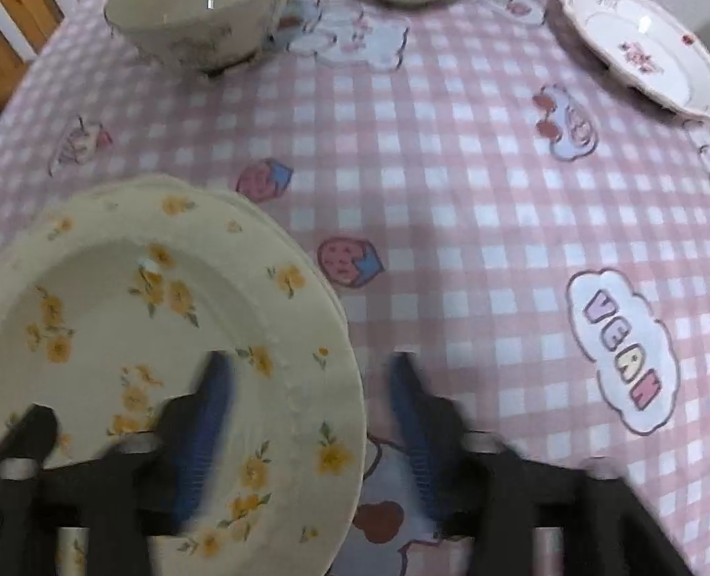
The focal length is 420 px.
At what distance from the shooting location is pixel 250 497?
5.51 inches

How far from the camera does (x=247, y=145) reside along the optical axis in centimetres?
22.6

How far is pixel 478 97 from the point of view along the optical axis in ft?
0.784

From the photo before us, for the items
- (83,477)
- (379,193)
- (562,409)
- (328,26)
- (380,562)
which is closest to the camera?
(83,477)

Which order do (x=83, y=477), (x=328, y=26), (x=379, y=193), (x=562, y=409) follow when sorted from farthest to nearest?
(x=328, y=26), (x=379, y=193), (x=562, y=409), (x=83, y=477)

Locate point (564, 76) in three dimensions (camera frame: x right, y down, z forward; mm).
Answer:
(158, -149, 249)

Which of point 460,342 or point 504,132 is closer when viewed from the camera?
point 460,342

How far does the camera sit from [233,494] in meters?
0.146

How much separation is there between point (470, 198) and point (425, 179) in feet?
0.085

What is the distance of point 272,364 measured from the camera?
0.147 m

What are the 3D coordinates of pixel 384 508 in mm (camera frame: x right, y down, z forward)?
(15, 96, 164)

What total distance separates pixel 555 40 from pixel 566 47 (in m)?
0.011

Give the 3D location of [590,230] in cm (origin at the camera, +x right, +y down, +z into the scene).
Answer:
(13.4, -2.9, 20.7)

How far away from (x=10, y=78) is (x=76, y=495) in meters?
0.925

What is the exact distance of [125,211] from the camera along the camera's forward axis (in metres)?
0.166

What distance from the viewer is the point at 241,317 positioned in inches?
6.14

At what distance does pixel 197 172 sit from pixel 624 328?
0.827ft

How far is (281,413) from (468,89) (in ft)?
0.729

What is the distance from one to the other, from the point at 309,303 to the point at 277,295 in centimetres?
1.2

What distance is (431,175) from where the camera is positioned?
218mm

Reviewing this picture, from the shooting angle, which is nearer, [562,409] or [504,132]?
[562,409]

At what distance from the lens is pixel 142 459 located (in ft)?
0.239

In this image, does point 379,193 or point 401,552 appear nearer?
point 401,552
